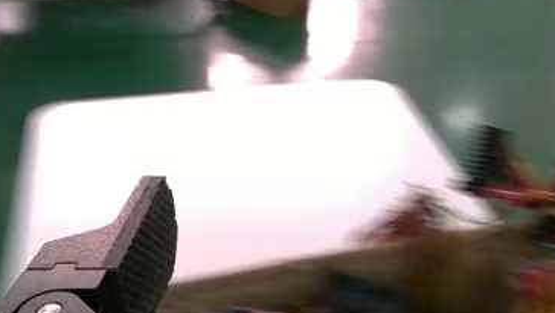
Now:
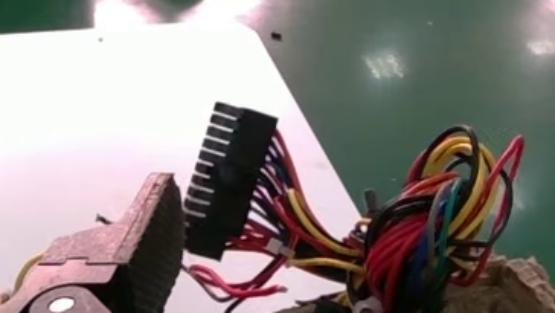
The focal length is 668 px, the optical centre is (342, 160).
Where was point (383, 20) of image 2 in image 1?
[473, 74]
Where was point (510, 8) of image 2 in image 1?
out of view
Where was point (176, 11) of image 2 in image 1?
[287, 69]
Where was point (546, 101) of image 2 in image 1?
out of view
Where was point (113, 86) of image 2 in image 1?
[296, 128]
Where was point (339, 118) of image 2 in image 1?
hidden
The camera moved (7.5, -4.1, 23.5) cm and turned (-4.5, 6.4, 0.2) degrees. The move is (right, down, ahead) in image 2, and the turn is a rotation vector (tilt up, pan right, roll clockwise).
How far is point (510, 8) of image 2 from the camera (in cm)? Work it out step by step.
Same point in image 1: out of view, so can't triangulate
Depth ≈ 275.6 cm
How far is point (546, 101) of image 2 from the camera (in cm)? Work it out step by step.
Same point in image 1: out of view, so can't triangulate
Depth ≈ 224.2 cm
